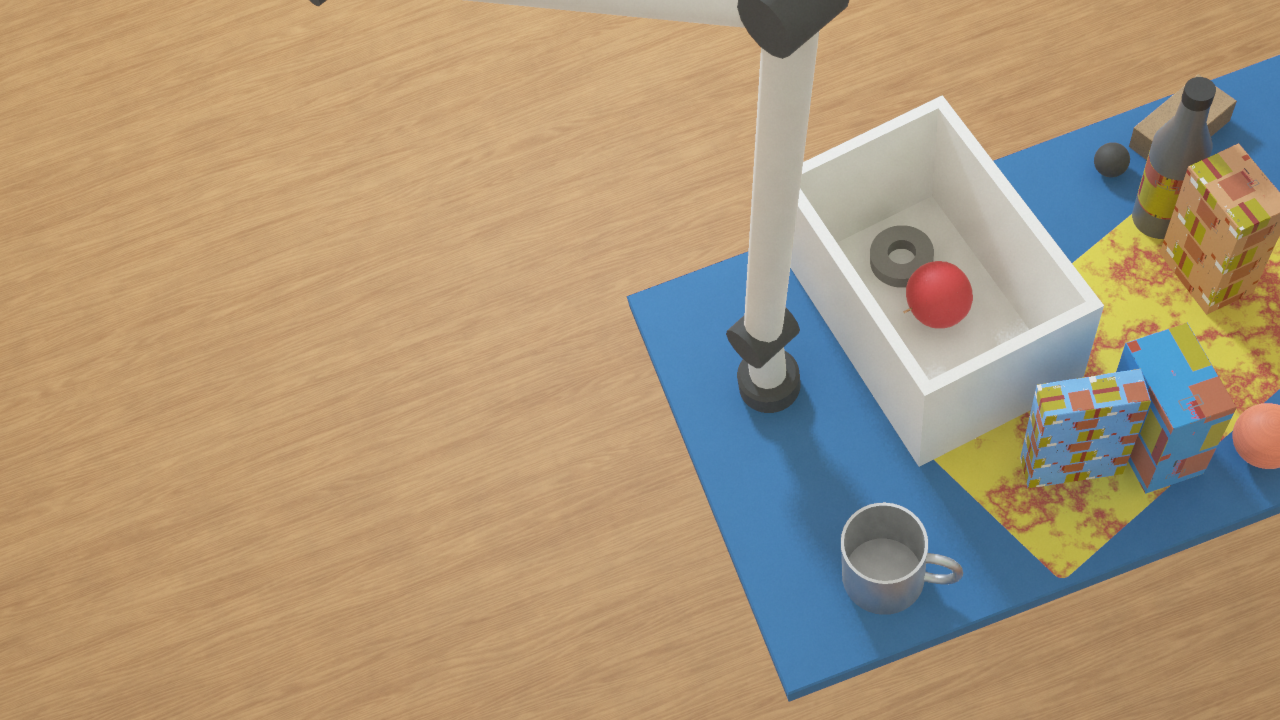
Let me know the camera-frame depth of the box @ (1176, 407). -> 1.39 m
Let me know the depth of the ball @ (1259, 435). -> 1.47 m
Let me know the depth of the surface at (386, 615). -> 2.47 m
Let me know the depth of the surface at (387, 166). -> 2.91 m
